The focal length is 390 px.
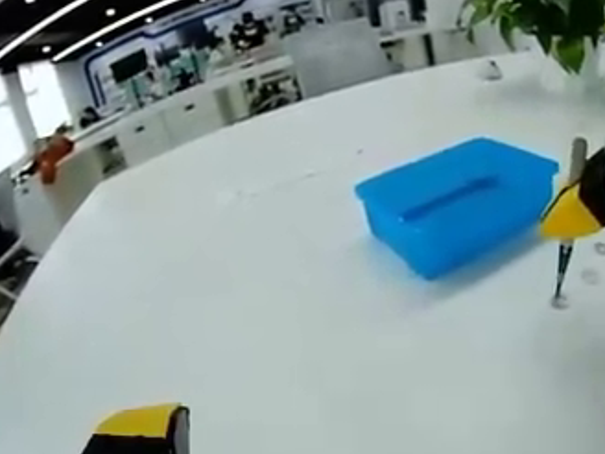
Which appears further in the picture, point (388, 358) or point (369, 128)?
point (369, 128)

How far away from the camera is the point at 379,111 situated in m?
0.785

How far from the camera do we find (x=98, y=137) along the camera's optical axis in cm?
265.8

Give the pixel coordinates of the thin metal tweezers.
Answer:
(563,262)

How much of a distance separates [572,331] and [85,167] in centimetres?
352.0

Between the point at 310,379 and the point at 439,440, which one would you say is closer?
the point at 439,440

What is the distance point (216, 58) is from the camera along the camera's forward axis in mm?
4990

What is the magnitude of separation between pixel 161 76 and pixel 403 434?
18.896 ft

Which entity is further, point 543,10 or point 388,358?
point 543,10

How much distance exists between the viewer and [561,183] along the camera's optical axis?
1.182ft

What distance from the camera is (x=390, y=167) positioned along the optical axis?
52.6 cm

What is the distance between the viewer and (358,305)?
31.2 cm

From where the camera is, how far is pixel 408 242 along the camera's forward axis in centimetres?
30.2

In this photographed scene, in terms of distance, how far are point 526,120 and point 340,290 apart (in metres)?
0.448

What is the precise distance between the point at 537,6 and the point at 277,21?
4951 mm

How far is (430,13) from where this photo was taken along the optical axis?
10.574 feet

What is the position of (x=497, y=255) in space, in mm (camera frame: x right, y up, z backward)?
(166, -26, -304)

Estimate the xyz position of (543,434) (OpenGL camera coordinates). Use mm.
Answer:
(126, -119, -164)
